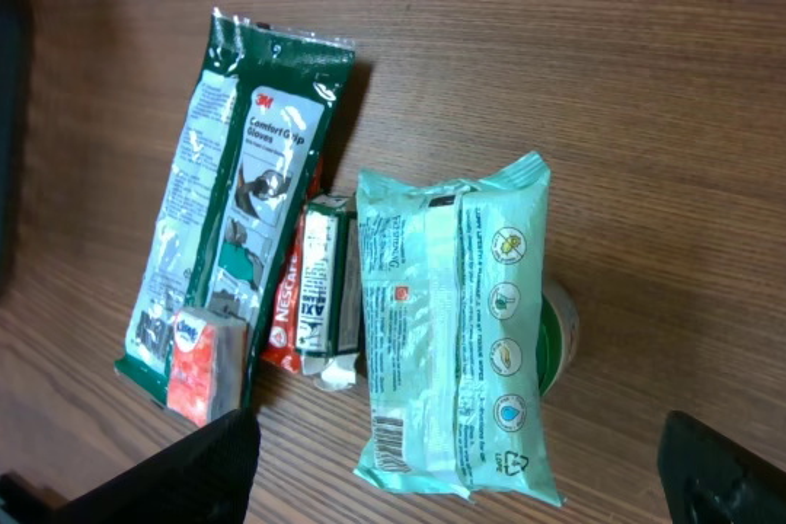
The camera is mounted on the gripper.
the red sachet left/right of gripper	left
nearer jaws the teal foil packet vs the long green plastic pack	teal foil packet
